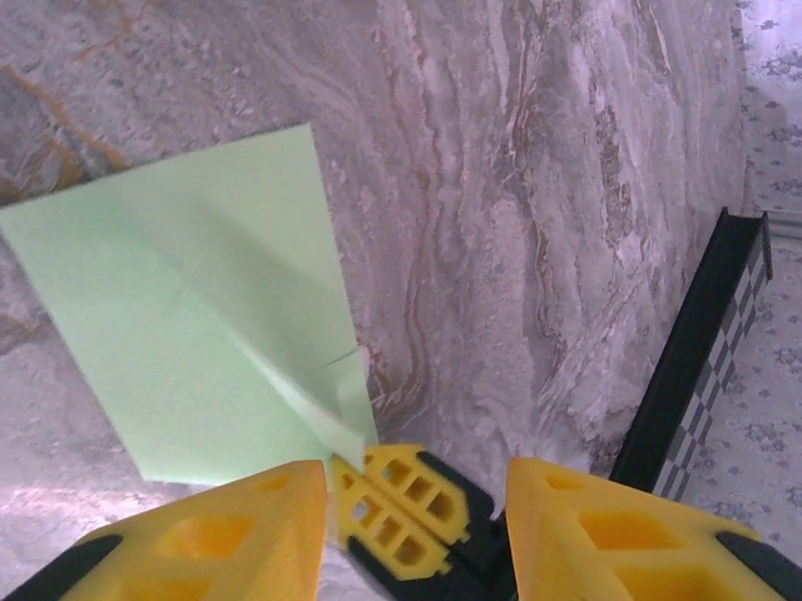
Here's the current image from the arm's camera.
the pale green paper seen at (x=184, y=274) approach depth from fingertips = 3.2 in
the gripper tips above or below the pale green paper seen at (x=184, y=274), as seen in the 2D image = below
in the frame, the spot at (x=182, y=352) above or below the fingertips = above
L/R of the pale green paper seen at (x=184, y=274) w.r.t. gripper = left
